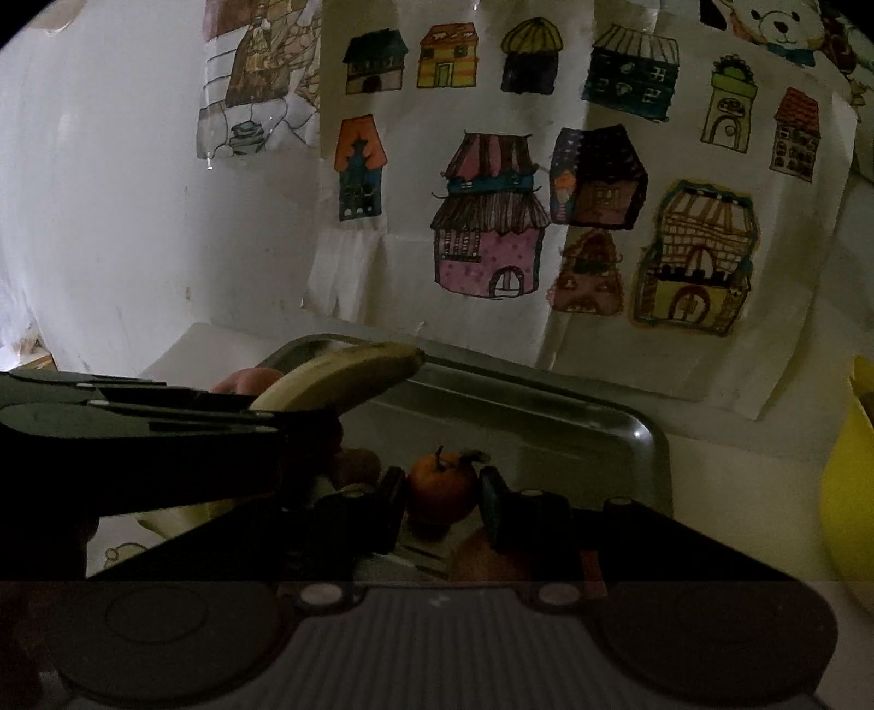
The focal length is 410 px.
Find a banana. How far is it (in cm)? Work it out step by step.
Location: (338, 380)
Edges: (323, 354), (351, 408)
Apparent size = sqrt((351 - 323)**2 + (408 - 354)**2) = 61 px
Physical size ~ 2.9 cm
Distance = focal length * physical size / apparent size = 410 * 2.9 / 61 = 19.5 cm
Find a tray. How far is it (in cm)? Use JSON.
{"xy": [584, 449], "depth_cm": 26.4}
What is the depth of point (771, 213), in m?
0.179
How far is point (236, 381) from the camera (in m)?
0.220
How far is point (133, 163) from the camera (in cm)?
32.5
